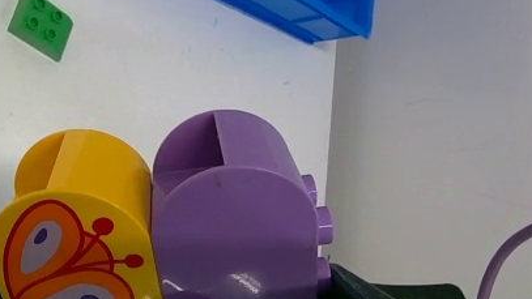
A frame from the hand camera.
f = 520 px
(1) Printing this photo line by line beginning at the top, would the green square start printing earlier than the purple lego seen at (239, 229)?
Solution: yes
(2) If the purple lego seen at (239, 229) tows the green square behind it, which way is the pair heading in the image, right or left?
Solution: right
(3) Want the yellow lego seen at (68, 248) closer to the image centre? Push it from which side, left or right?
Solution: left
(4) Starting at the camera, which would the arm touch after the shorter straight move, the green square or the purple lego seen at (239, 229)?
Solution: the purple lego
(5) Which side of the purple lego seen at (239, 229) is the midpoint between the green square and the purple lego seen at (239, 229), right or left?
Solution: left
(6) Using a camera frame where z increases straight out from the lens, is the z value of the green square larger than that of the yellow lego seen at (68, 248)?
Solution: yes
